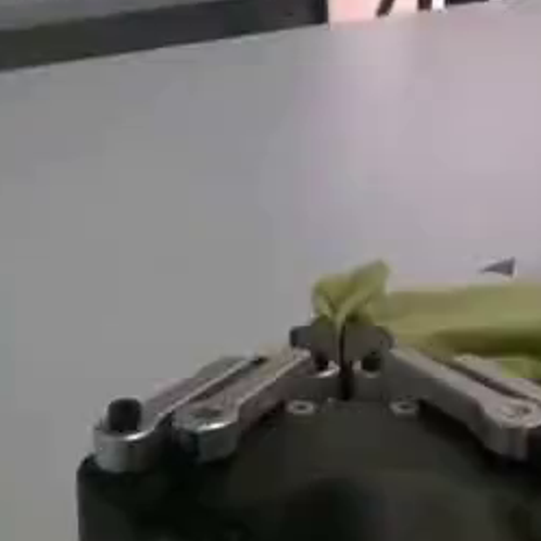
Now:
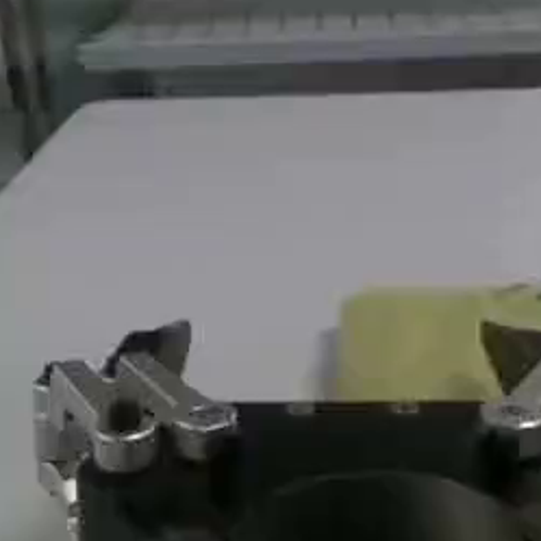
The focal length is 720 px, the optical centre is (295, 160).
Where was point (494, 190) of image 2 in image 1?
[179, 156]
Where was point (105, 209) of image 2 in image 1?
out of view
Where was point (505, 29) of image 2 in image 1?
out of view
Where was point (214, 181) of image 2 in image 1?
out of view
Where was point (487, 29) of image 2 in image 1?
out of view
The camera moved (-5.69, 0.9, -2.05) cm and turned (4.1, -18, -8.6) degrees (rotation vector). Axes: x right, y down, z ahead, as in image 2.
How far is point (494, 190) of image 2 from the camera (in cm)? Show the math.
Match in image 1: (179, 156)
Lens distortion: small
With the camera's turn undone = (179, 156) rotated by (-4.1, 18, 8.6) degrees = (404, 208)
Disparity in x = 404 - 494 = -90 px
Pixels from centre = 404 - 295 = 109 px
Depth = (focal length · move right - pixels from centre · move ahead) / disparity = (720 · (-5.69) - 109 · (-2.05)) / (-90) = (-4096.8 - (-223.45)) / (-90) = -3873.35 / (-90) = 43.0 cm
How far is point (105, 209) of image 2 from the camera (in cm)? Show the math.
Match in image 1: out of view, so can't triangulate
Depth by eye ≈ 42.5 cm
